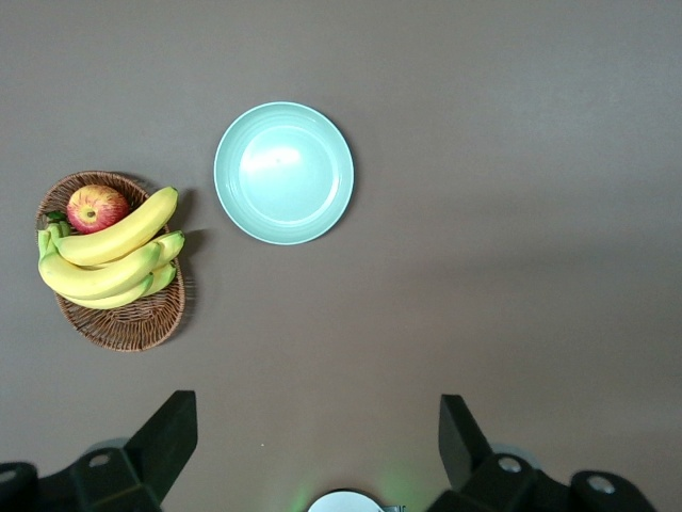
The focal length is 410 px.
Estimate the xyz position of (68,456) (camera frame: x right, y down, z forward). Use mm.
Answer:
(-493, 349, 731)

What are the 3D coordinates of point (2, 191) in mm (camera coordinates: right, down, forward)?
(-522, -106, 626)

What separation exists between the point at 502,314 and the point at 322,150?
14.58 inches

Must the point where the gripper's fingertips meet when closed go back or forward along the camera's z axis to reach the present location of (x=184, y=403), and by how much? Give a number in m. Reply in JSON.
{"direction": "back", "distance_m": 0.025}

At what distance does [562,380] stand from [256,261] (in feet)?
1.719

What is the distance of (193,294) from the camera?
0.654m

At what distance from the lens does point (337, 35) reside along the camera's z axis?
0.562 m

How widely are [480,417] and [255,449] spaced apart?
1.269 feet

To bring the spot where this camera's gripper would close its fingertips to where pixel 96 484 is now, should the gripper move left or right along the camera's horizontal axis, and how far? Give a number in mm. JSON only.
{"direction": "left", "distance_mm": 48}

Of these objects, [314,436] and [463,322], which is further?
[314,436]

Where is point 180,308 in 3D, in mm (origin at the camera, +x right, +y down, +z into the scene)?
(-248, 73, 624)

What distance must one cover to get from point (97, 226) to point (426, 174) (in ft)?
1.525

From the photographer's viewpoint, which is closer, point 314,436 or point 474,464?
point 474,464

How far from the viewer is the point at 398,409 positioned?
26.94 inches

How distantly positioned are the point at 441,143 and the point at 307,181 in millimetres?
200

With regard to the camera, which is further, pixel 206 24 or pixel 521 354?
pixel 521 354

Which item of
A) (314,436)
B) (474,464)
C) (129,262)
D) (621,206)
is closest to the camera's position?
(474,464)

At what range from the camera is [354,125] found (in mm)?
587

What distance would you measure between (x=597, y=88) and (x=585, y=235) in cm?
20.6

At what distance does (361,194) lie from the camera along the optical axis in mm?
608

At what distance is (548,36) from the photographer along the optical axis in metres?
0.553

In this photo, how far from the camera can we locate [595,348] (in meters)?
0.648

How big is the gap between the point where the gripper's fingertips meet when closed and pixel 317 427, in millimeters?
578

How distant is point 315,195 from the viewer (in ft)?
1.984

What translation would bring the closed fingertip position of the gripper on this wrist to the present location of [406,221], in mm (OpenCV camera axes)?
(103, -120, 450)

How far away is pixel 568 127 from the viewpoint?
0.577 m

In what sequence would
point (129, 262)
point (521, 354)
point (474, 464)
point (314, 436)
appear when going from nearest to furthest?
point (474, 464), point (129, 262), point (521, 354), point (314, 436)
